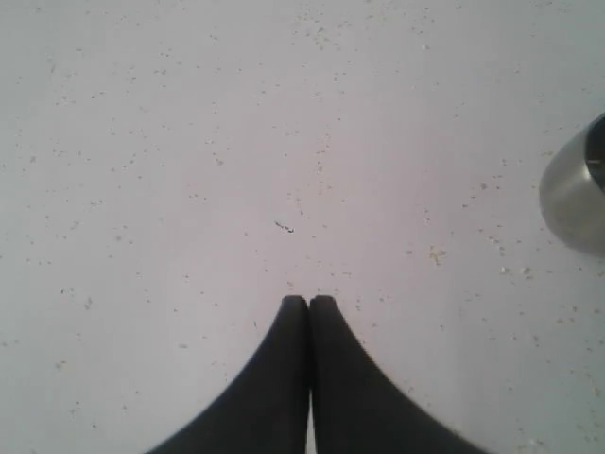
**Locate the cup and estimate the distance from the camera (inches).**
column 574, row 199, 10.2 inches

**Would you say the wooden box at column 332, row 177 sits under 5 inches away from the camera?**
Not in the image.

